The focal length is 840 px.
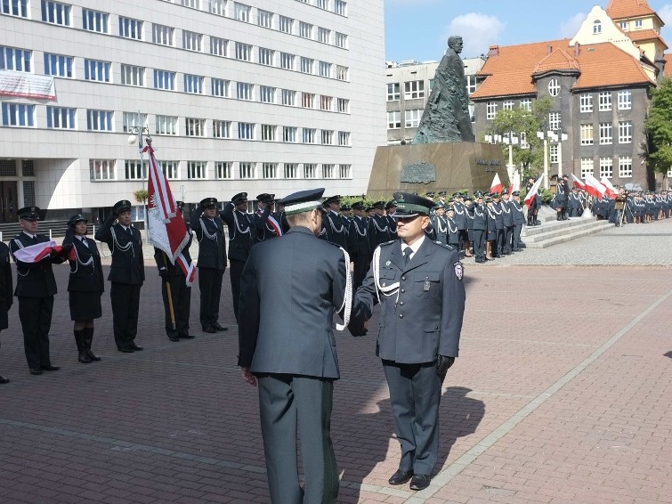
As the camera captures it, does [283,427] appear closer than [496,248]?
Yes

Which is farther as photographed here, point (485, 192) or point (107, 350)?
point (485, 192)

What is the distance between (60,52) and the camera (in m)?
51.8

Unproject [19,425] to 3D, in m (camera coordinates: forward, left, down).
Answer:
(7.58, 2.87, 1.57)

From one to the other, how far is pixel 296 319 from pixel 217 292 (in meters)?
9.02

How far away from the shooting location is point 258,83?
225 feet

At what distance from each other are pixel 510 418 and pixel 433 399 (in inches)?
74.5

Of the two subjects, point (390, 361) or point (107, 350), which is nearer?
point (390, 361)

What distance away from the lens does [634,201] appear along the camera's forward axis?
147ft

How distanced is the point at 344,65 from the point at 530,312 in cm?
6793

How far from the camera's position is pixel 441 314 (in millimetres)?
5689

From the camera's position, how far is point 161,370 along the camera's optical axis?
10.0 meters

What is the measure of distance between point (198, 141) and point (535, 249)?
40.6 metres

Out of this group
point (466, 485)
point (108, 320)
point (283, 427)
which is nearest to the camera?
point (283, 427)

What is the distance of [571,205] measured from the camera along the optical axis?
38341 mm

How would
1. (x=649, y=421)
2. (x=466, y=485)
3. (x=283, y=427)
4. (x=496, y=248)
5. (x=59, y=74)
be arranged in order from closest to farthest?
1. (x=283, y=427)
2. (x=466, y=485)
3. (x=649, y=421)
4. (x=496, y=248)
5. (x=59, y=74)

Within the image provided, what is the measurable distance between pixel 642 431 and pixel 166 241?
7.35 metres

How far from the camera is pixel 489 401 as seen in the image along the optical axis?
7973 mm

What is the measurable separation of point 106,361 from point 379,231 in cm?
891

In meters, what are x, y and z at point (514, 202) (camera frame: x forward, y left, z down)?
(25.44, -5.43, -1.50)

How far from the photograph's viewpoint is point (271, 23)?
69861mm

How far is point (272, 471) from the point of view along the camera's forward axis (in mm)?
4620

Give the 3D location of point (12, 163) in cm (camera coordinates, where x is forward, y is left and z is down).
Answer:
(5204, 2010, -551)
